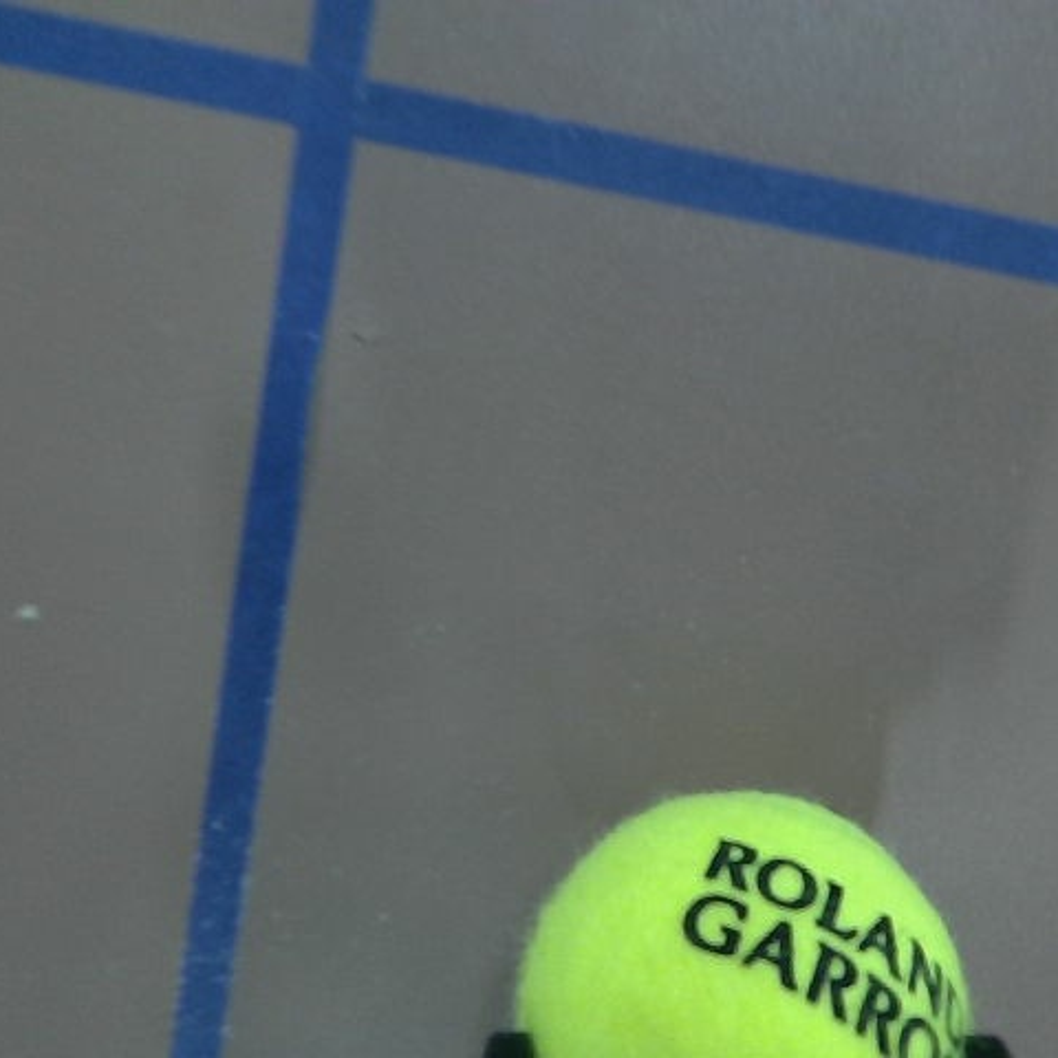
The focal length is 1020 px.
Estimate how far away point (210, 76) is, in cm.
17.6
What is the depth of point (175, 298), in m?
0.18
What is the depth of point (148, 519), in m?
0.19
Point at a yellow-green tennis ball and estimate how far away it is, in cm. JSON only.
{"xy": [737, 924], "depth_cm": 13.4}
